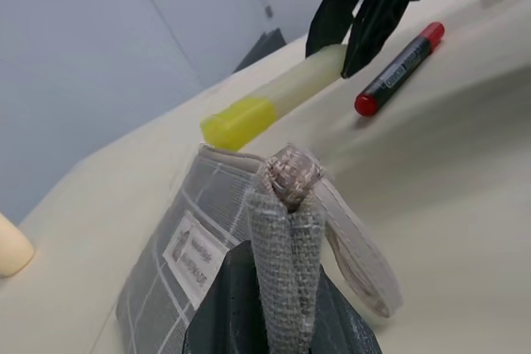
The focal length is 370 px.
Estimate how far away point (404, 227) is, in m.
0.178
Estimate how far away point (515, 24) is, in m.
0.276
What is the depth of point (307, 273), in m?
0.061
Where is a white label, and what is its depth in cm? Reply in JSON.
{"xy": [196, 249], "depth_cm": 16.1}
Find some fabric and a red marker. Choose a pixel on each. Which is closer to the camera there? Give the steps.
Fabric: at (286, 247), depth: about 6.0 cm
Red marker: at (398, 70), depth: about 28.5 cm
Compare the depths: 6.0 < 28.5
Answer: fabric
